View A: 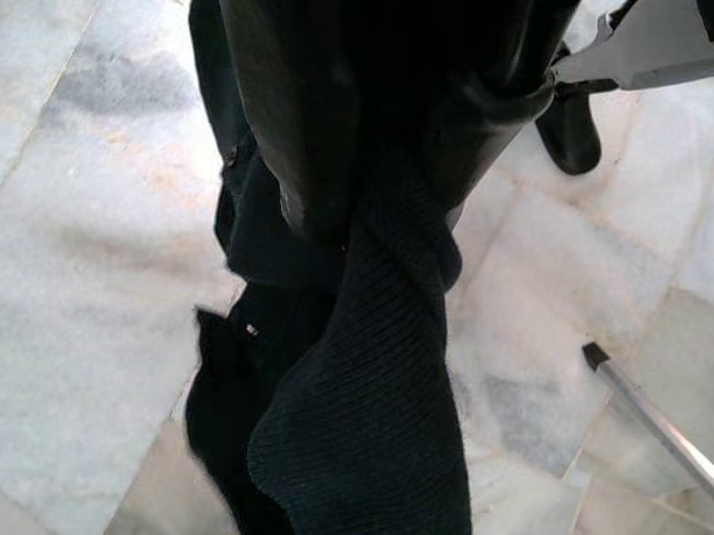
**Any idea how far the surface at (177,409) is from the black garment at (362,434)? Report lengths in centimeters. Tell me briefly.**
Looks like 63.8 cm.

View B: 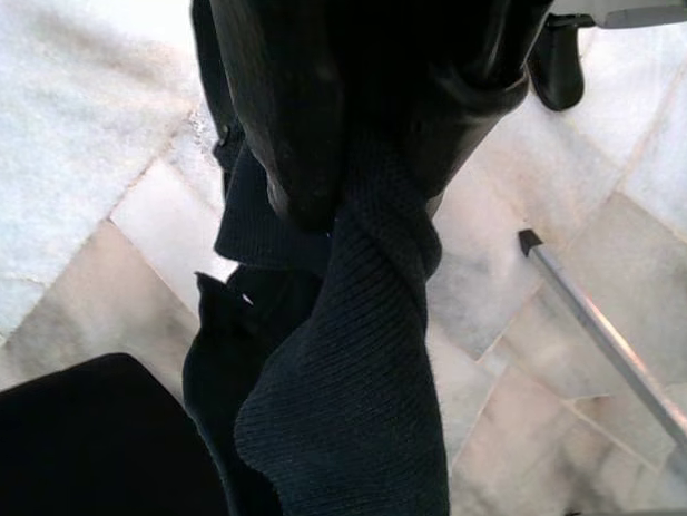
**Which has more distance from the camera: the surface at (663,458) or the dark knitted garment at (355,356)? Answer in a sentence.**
The surface at (663,458) is farther.

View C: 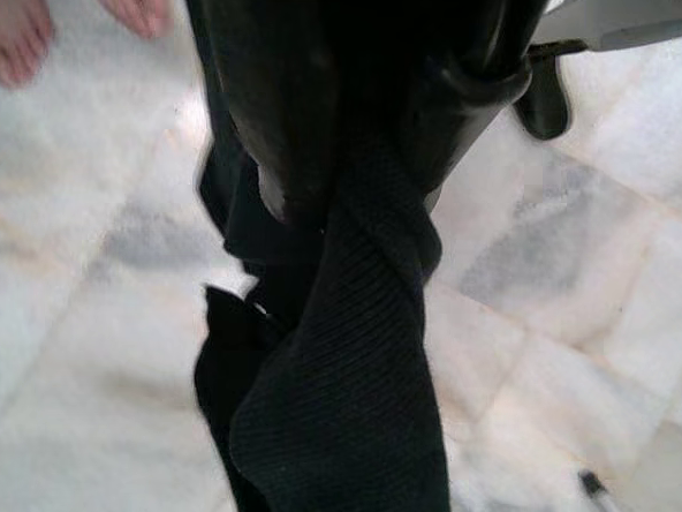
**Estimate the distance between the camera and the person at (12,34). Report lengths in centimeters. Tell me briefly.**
Roughly 57.2 cm.

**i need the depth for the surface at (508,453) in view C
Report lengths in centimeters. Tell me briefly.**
71.0 cm, roughly.

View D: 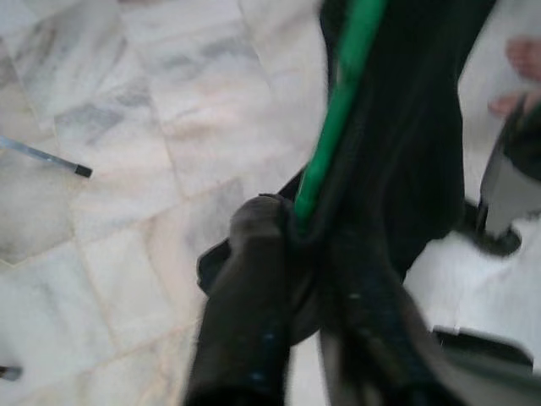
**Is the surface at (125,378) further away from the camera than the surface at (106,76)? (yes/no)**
no

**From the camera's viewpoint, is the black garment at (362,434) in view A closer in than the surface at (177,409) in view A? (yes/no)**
yes

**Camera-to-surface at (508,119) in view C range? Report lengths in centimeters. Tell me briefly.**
65.3 cm, roughly.

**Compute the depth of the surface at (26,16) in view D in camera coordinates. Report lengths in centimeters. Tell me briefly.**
About 97.6 cm.

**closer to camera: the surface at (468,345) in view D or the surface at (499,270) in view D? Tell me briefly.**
Going with the surface at (468,345) in view D.

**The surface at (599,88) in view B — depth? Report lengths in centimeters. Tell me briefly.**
Estimated at 65.5 cm.

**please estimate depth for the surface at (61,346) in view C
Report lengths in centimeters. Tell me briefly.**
Somewhere near 64.0 cm.

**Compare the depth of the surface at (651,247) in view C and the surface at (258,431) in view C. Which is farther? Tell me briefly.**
The surface at (651,247) in view C, by depth.

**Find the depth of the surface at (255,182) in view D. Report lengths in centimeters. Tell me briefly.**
75.4 cm, roughly.

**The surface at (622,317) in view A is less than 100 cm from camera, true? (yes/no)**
yes

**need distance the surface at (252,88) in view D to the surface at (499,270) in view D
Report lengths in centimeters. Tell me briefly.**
~64.0 cm

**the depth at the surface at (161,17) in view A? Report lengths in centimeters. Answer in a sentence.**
It's about 60.3 cm away.

